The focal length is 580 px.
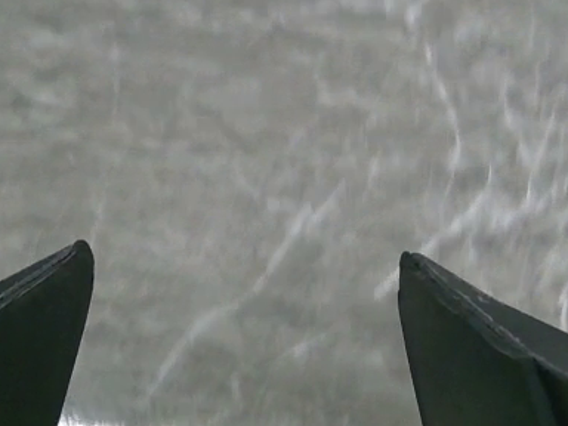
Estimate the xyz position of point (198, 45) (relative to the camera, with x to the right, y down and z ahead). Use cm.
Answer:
(-4.6, -9.0, 30.7)

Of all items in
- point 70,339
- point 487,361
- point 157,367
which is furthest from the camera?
point 157,367

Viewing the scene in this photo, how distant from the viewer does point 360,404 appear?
0.740 feet

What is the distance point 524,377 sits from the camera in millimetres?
79

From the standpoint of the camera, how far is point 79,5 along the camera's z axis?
12.16 inches

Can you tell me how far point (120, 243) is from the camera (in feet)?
0.801

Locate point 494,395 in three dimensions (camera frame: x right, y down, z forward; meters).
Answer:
(0.032, 0.027, 0.089)

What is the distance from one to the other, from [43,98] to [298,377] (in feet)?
0.583

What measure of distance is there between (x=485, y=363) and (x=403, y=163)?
20.2cm

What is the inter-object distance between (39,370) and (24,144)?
0.173m

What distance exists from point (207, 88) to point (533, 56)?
191 millimetres

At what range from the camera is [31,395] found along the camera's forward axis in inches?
4.43

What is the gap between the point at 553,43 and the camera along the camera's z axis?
34.5cm

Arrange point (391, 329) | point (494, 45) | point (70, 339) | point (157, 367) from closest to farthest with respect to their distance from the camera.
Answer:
point (70, 339)
point (157, 367)
point (391, 329)
point (494, 45)

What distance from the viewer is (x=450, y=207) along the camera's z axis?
27.7 centimetres

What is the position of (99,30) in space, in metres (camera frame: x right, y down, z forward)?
(-0.098, -0.098, 0.302)

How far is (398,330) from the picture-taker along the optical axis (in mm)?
242

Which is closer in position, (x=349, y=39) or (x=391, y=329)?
(x=391, y=329)

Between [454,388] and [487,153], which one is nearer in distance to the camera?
[454,388]

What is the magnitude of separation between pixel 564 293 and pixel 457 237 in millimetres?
52

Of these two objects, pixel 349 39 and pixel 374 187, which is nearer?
pixel 374 187

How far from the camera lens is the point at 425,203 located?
0.276 m

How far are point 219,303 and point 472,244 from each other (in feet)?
0.390
